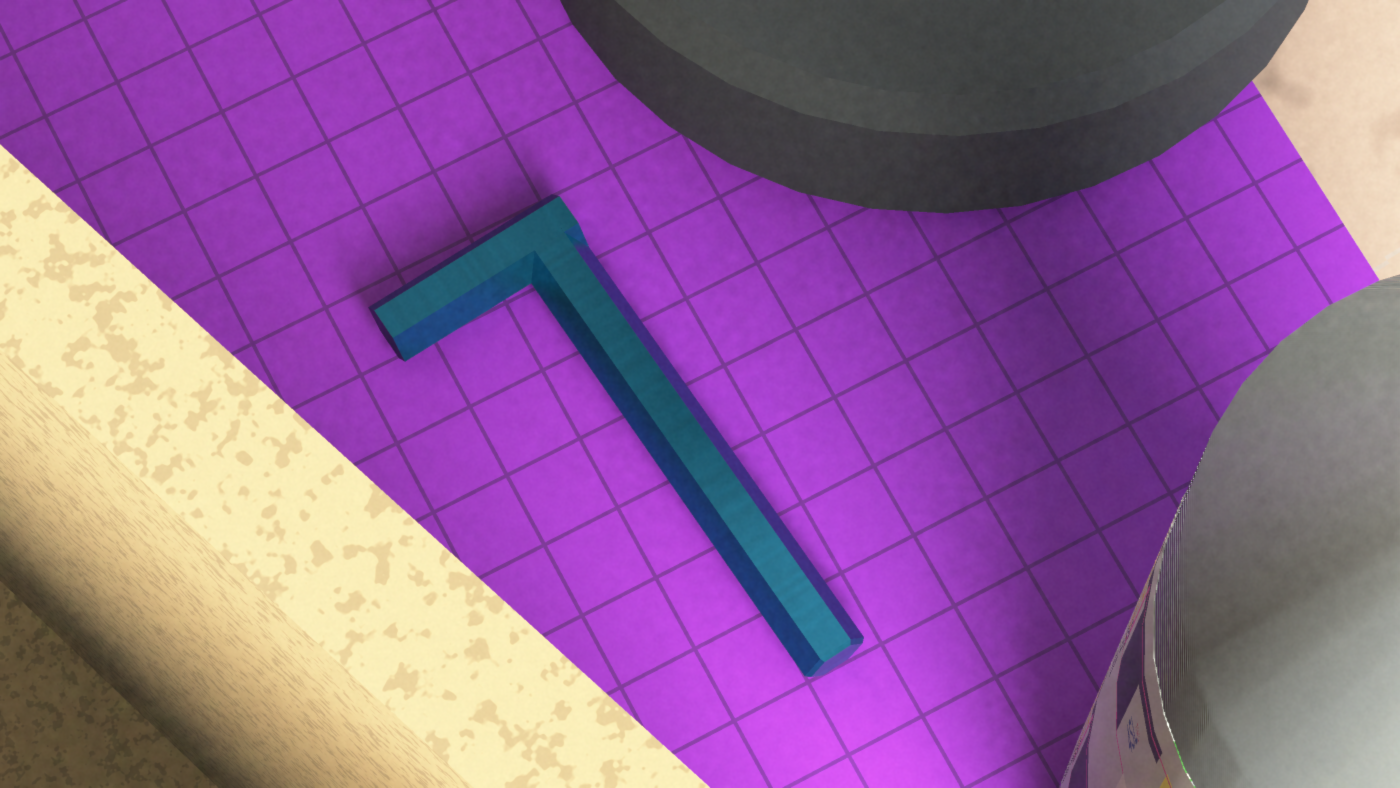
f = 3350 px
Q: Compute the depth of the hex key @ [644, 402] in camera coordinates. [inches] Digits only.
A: 17.6
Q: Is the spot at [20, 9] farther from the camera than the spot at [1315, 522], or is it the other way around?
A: spot at [20, 9]
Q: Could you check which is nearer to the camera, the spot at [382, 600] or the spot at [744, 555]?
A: spot at [382, 600]
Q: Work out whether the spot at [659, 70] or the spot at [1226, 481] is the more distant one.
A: spot at [659, 70]
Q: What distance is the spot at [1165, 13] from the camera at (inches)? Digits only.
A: 17.1
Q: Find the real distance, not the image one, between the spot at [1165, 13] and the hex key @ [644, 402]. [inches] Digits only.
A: 3.4
